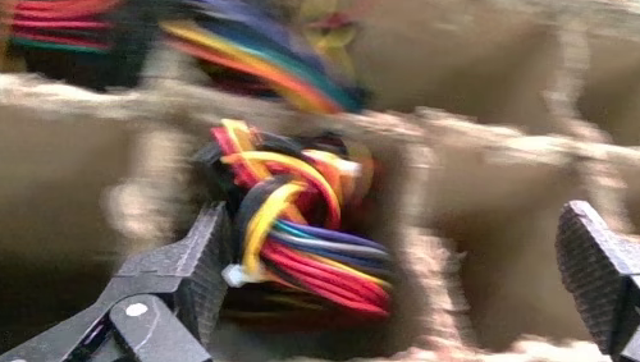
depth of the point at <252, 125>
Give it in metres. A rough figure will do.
Depth: 0.19 m.
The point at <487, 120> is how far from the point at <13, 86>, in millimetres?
Just about 212 mm.
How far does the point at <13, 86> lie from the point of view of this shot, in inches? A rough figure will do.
Depth: 6 in.
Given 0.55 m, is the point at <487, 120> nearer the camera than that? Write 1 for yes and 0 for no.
1
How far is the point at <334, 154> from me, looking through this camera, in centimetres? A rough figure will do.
It's roughly 20 cm from the lens.
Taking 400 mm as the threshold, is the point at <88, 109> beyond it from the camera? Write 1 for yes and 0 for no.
0
